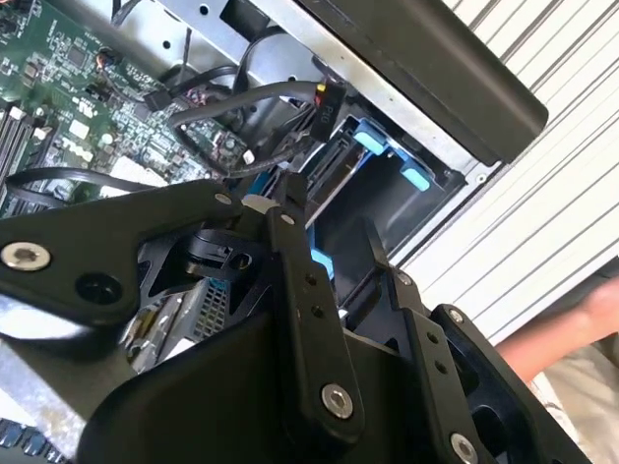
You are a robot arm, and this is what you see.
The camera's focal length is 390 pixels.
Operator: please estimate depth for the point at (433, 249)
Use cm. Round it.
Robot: ~40 cm
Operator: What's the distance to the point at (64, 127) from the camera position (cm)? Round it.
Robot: ~32 cm
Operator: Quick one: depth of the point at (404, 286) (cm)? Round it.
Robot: ~12 cm
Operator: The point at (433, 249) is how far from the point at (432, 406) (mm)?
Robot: ~348 mm
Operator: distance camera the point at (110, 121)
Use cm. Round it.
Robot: ~32 cm
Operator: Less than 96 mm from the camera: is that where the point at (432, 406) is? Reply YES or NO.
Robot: YES
